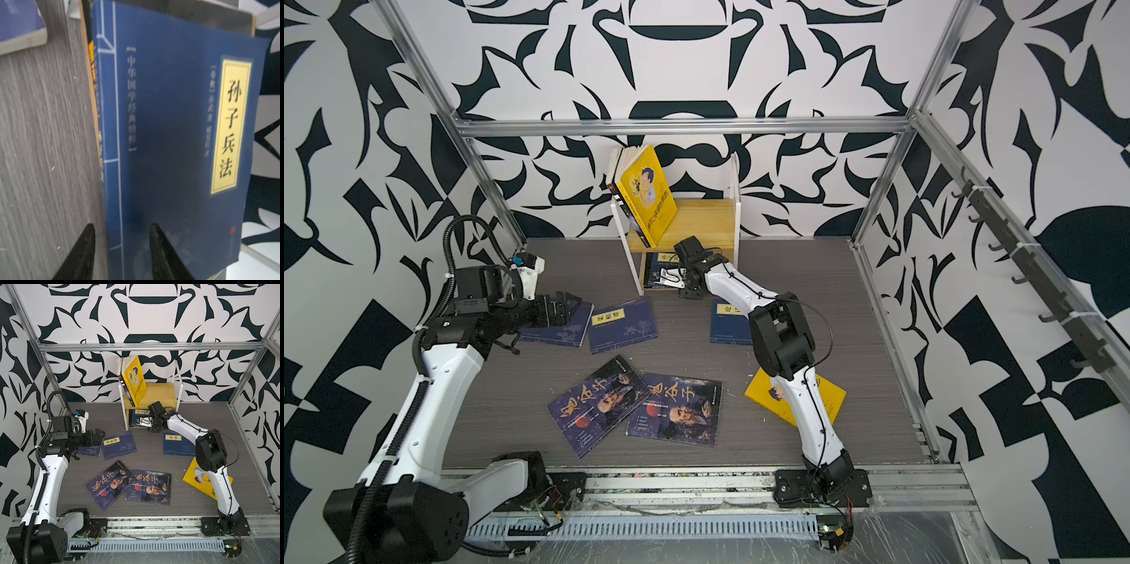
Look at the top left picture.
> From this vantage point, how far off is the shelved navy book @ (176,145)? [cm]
10.7 centimeters
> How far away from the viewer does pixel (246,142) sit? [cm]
14.8 centimeters
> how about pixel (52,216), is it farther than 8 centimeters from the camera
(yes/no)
yes
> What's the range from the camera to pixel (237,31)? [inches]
5.6 inches
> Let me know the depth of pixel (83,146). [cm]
13.0 centimeters
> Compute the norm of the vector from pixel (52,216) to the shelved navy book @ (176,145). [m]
0.111 meters
